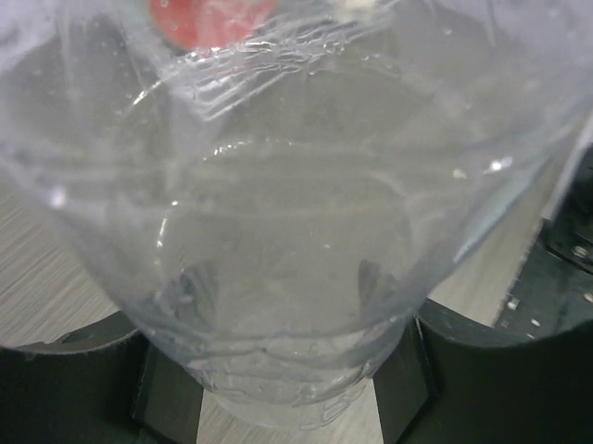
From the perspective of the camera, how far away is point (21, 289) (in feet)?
1.21

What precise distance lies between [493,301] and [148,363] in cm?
40.7

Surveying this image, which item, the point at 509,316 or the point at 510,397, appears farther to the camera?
the point at 509,316

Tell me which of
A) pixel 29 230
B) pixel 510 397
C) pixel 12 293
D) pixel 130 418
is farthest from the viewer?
pixel 29 230

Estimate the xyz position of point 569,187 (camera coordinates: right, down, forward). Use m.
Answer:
(0.351, -0.048, 0.465)

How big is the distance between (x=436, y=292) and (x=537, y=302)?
0.12 m

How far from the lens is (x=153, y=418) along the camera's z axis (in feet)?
0.28

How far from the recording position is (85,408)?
0.06 m

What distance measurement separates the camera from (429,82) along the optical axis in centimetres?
41.4

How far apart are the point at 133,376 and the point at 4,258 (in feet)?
1.34

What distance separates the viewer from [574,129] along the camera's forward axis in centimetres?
47.8

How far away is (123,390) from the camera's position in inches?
2.92

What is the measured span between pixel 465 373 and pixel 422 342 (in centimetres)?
2.0

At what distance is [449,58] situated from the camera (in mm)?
417

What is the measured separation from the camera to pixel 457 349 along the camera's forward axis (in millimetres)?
65

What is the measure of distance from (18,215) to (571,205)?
659 mm

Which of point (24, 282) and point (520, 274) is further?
point (520, 274)

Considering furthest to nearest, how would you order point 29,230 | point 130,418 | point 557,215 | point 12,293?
point 557,215
point 29,230
point 12,293
point 130,418

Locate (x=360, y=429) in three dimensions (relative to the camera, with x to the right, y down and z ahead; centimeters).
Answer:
(5.9, 19.0, 33.3)

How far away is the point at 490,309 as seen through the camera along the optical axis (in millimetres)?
395

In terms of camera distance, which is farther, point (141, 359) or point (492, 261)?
point (492, 261)

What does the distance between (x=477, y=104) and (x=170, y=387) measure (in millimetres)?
445

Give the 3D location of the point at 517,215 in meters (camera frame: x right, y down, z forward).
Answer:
(0.276, -0.010, 0.452)
